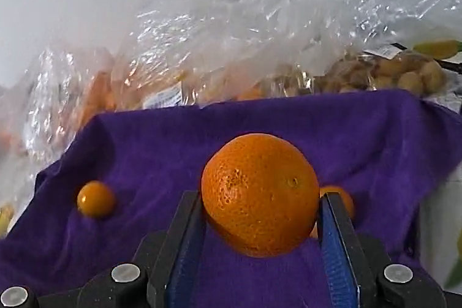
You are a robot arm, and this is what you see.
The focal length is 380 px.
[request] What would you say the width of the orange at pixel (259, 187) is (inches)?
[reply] 1.4 in
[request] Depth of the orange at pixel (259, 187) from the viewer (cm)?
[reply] 10.6 cm
